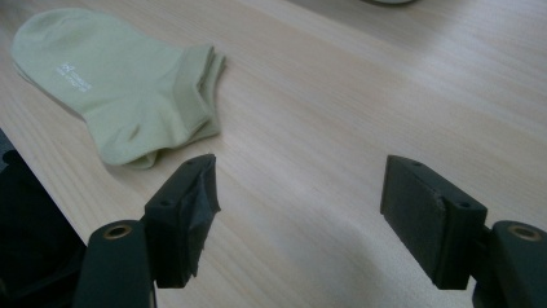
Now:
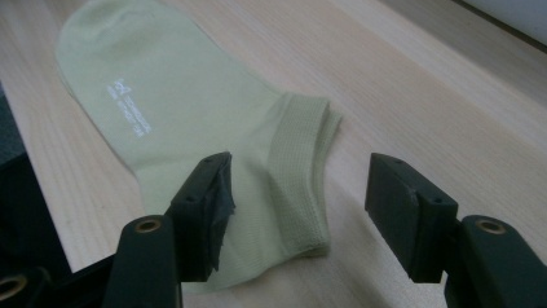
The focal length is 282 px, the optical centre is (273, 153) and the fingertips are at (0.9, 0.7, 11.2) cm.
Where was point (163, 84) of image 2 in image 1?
[99, 59]
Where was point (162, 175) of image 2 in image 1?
[102, 111]
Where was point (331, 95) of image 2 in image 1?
[220, 47]
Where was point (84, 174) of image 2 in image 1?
[44, 126]
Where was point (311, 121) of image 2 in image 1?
[200, 58]
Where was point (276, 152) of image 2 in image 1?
[178, 79]
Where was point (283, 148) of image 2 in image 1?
[184, 77]
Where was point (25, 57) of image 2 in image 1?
out of view
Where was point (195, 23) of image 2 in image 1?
[120, 20]
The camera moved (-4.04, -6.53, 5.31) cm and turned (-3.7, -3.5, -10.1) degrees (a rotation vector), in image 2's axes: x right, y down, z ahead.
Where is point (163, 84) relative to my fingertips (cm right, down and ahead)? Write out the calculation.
In image 1: (99, 59)
Lens distortion: small
Without the rotation = (99, 59) rotated by (3.7, 3.5, 10.1) degrees = (138, 14)
Parallax in y = 14 - 84 = -70 px
Pixels from centre = 14 - 153 = -139 px
Depth = (focal length * move down - pixels from centre * move ahead) / parallax = (282 * (-6.53) - (-139) * 5.31) / (-70) = (-1841.46 - (-738.09)) / (-70) = -1103.37 / (-70) = 15.8 cm
Right of the camera = (x - centre x) * depth / focal length = (163 - 273) * 15.8 / 282 = -6.2 cm
Down from the camera = (y - centre y) * depth / focal length = (84 - 153) * 15.8 / 282 = -3.9 cm
From the fingertips = (right, down, depth) - fingertips = (-6.2, -3.9, 15.8) - (0.9, 0.7, 11.2) = (-7.1, -4.6, 4.6) cm
Between the fingers? no
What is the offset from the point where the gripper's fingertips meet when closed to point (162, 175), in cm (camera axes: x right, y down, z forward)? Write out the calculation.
In image 1: (102, 111)
Lens distortion: small
Without the rotation = (102, 111) rotated by (3.7, 3.5, 10.1) degrees = (134, 67)
Parallax in y = 67 - 175 = -108 px
Pixels from centre = 67 - 153 = -86 px
Depth = (focal length * move down - pixels from centre * move ahead) / parallax = (282 * (-6.53) - (-86) * 5.31) / (-108) = (-1841.46 - (-456.66)) / (-108) = -1384.8 / (-108) = 12.8 cm
Right of the camera = (x - centre x) * depth / focal length = (162 - 273) * 12.8 / 282 = -5.0 cm
Down from the camera = (y - centre y) * depth / focal length = (175 - 153) * 12.8 / 282 = 1.0 cm
From the fingertips = (right, down, depth) - fingertips = (-5.0, 1.0, 12.8) - (0.9, 0.7, 11.2) = (-5.9, 0.3, 1.6) cm
Between the fingers? no
